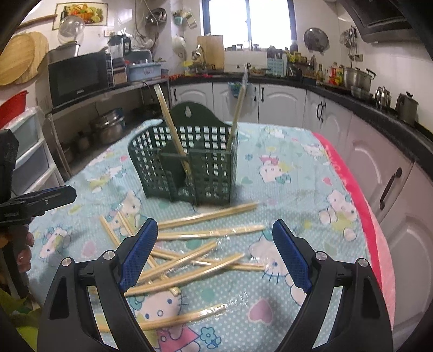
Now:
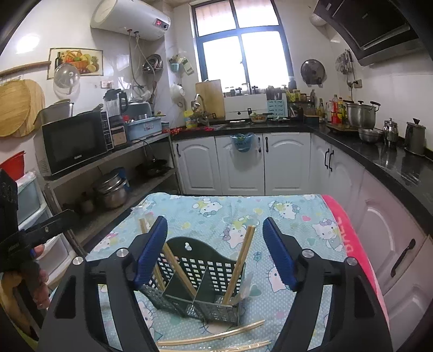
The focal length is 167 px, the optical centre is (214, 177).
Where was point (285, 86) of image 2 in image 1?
[287, 48]
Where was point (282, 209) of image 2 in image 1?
[273, 131]
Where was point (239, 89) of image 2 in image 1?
[241, 45]
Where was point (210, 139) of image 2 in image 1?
[207, 85]
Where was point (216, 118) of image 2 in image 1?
[215, 69]
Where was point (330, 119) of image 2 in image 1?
[327, 81]
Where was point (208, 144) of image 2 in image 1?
[205, 89]
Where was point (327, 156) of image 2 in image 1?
[319, 109]
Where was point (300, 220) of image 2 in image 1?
[289, 139]
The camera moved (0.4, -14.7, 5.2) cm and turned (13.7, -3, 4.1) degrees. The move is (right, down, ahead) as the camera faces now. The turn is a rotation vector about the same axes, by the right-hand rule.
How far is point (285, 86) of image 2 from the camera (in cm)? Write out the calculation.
In image 1: (287, 48)
Lens distortion: too large to triangulate
Depth ≈ 149.5 cm
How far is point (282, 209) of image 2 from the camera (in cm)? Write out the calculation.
In image 1: (273, 131)
Lens distortion: too large to triangulate
Depth ≈ 49.8 cm
